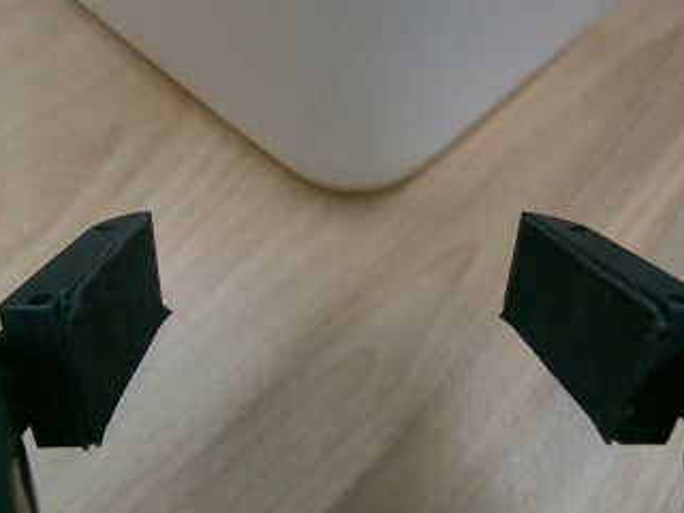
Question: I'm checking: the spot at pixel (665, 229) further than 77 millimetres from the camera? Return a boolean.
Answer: True

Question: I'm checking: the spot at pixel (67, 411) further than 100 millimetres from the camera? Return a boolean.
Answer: False

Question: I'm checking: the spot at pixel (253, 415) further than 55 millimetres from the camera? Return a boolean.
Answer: True

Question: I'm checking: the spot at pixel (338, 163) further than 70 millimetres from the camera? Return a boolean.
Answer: True

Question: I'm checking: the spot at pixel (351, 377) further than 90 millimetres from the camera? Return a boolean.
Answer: True

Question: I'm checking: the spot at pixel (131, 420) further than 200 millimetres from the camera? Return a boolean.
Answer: False

